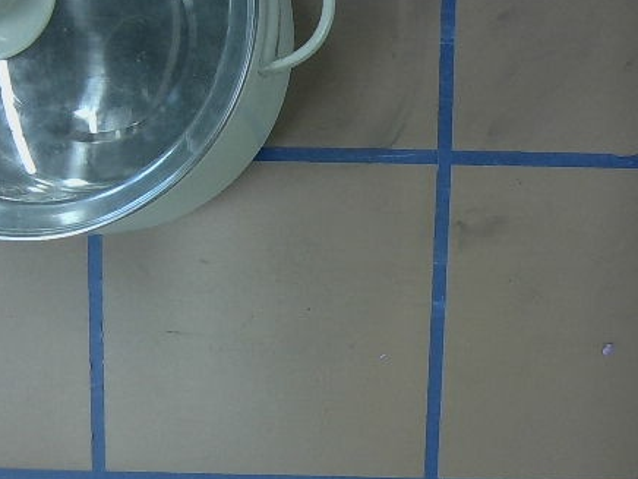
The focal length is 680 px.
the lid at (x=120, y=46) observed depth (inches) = 15.1
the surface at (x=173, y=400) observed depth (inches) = 19.6
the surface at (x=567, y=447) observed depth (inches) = 18.7
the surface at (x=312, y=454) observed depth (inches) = 19.4
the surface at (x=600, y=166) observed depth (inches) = 17.8
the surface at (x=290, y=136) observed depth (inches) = 18.5
